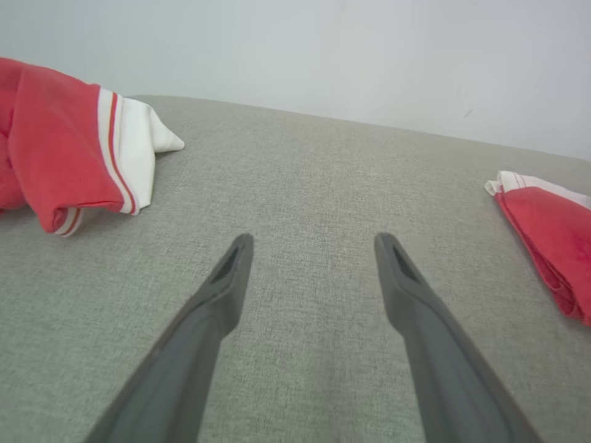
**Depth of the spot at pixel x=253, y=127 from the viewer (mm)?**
370 millimeters

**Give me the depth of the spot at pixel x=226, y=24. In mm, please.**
546 millimeters

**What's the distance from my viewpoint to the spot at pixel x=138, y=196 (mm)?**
234 millimeters

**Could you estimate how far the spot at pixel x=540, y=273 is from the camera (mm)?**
206 millimeters

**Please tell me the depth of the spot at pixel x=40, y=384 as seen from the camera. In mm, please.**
145 millimeters

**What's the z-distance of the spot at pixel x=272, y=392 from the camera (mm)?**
148 millimeters

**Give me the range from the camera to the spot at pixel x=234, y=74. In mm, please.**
590 millimeters

